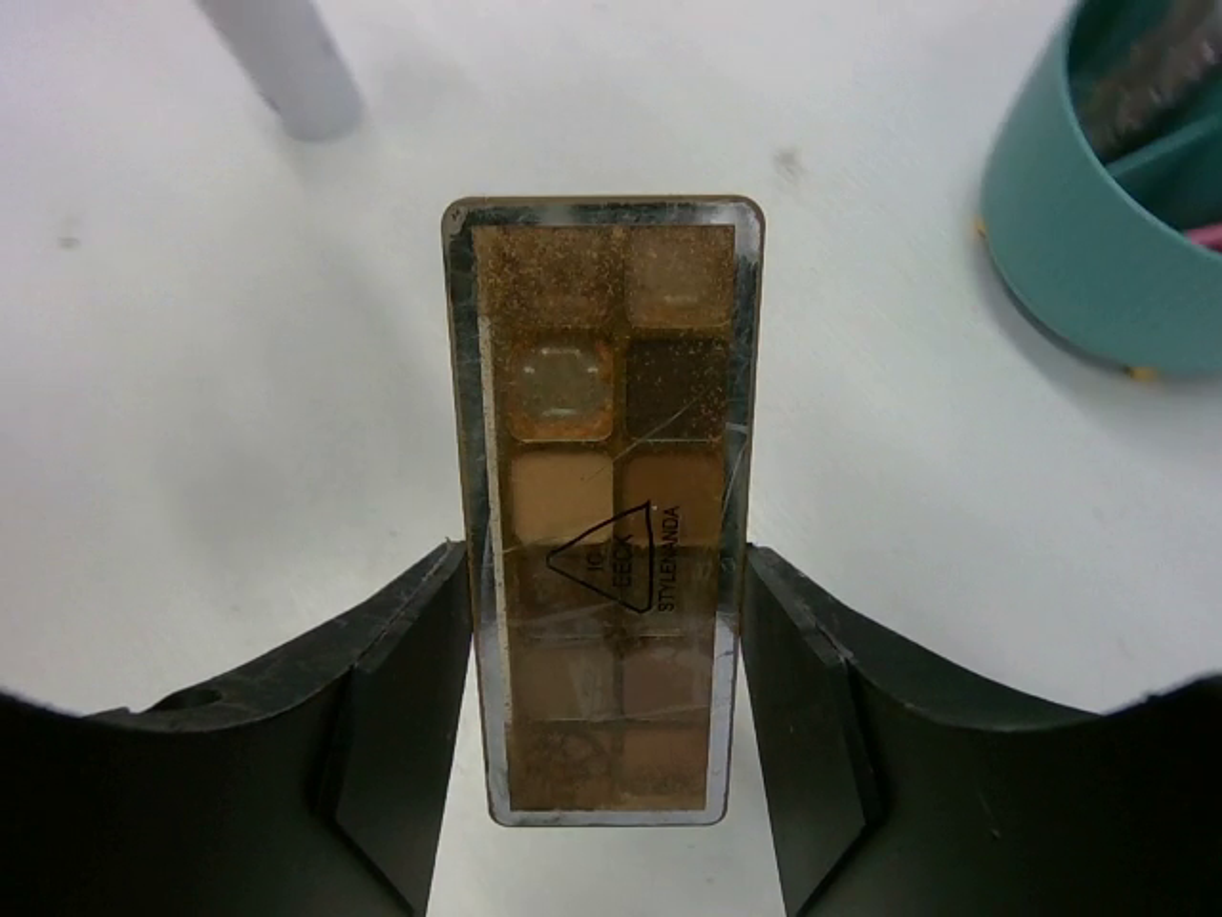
For an observer way out past the teal divided cup and the long brown eyeshadow palette, facing the camera, which would be the foreground object, the long brown eyeshadow palette or the teal divided cup? the teal divided cup
To close the gap between the long brown eyeshadow palette and the teal divided cup by moving only the long brown eyeshadow palette, which way should the arm slide it in the image, right or left? right
Suppose someone insists the teal divided cup is not farther from the camera than the long brown eyeshadow palette. Are they right or wrong? wrong
Suppose the teal divided cup stays put and the long brown eyeshadow palette gets nudged away from it. Seen from the camera, does the long brown eyeshadow palette slide right or left? left
